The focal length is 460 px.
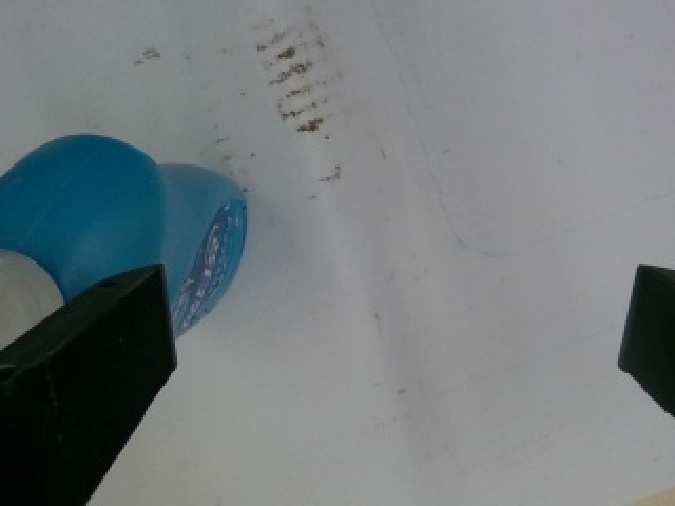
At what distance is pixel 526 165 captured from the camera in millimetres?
287

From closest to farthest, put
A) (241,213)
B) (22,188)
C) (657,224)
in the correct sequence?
(22,188) → (241,213) → (657,224)

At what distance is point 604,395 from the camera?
30.1 centimetres

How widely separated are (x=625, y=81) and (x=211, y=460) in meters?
0.360

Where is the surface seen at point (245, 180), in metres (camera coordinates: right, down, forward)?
(-0.056, -0.045, 0.283)

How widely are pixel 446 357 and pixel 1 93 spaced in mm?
314

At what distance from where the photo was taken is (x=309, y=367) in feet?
0.964

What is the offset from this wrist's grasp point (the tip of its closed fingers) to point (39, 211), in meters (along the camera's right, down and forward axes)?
(-0.088, -0.017, 0.006)

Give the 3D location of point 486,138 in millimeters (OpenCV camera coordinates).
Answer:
(94, -72, 285)

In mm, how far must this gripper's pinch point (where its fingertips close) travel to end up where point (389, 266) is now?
179

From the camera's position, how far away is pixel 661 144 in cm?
28.8

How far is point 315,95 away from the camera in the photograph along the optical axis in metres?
0.280

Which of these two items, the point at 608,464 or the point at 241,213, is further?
the point at 608,464

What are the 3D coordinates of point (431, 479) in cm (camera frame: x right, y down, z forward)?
(6.2, 15.1, 30.2)

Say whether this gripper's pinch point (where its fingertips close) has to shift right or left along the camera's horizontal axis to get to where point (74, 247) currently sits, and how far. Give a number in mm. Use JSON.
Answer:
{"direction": "left", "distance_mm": 78}

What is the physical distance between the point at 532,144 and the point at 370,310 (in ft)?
0.485

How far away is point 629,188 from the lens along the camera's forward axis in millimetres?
290

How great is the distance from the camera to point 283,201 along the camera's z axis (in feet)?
0.935

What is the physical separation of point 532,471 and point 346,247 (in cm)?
19.7

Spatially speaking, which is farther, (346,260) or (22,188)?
(346,260)

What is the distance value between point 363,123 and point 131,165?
0.575ft

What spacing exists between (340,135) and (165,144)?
0.348 ft

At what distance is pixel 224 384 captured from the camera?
0.962 feet

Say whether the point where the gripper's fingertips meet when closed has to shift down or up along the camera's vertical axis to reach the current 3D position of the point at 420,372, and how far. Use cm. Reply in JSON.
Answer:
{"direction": "down", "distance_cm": 7.1}

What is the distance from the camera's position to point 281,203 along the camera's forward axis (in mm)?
285

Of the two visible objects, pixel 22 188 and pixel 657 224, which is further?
pixel 657 224

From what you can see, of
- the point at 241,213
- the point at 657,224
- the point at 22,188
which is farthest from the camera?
the point at 657,224
